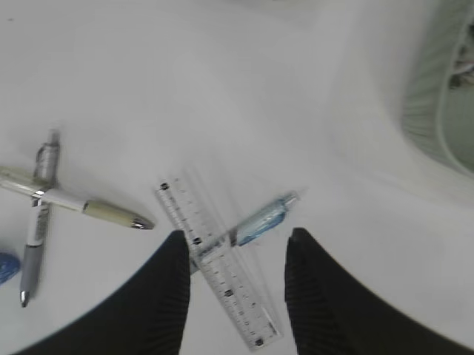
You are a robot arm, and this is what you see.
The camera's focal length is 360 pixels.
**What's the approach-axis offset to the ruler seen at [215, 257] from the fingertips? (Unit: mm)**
130 millimeters

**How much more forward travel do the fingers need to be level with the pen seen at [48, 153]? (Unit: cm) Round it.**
17 centimeters

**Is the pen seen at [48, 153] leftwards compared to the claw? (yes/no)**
yes

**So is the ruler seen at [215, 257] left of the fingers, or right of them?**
left

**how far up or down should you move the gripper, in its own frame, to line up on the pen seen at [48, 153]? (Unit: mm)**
41 millimeters down

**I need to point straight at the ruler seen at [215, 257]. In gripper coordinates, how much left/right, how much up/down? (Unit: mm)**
13 millimeters to the left and 111 millimeters down

